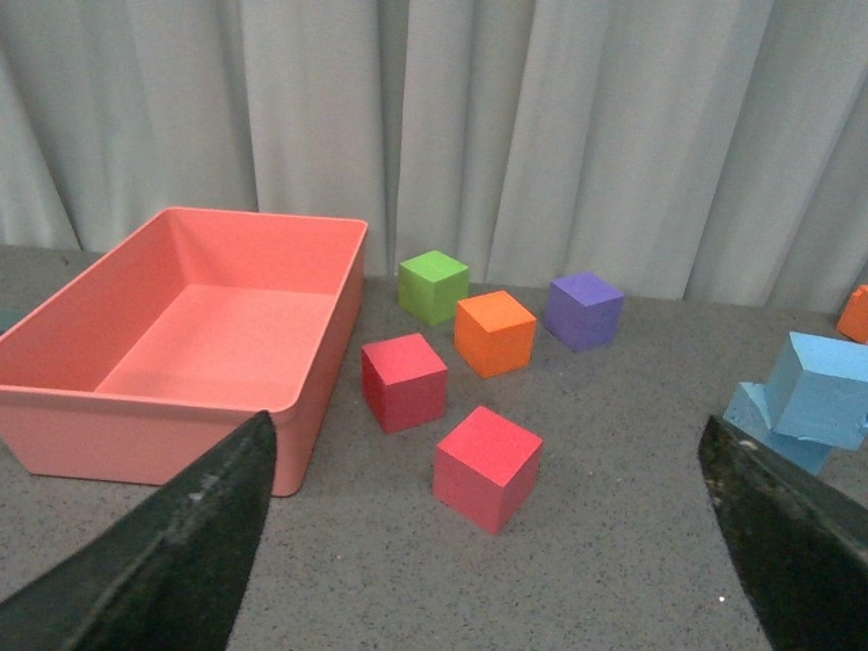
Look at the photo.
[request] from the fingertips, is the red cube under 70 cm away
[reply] Yes.
